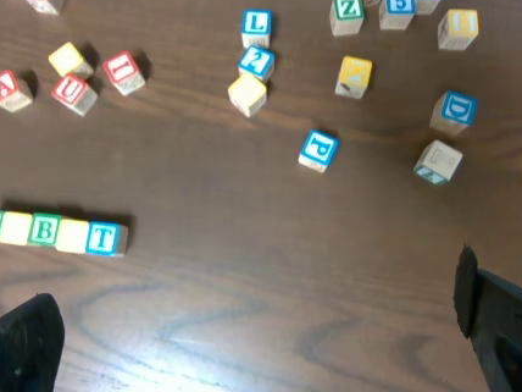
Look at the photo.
Left of the end effector or right of it, where's the yellow block located at (15,226)? Return JSON.
=> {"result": "left"}
Tool tip moves 400 mm along its heading. Still short of the yellow block located at (15,226) afterwards? Return JSON.
=> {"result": false}
Does the end effector have to travel left to line up with the red-lettered cube located at (6,87)? Return JSON.
=> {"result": true}
camera to the red-lettered cube located at (6,87) distance pls
Report lengths in millimetres. Return JSON.
=> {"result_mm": 426}
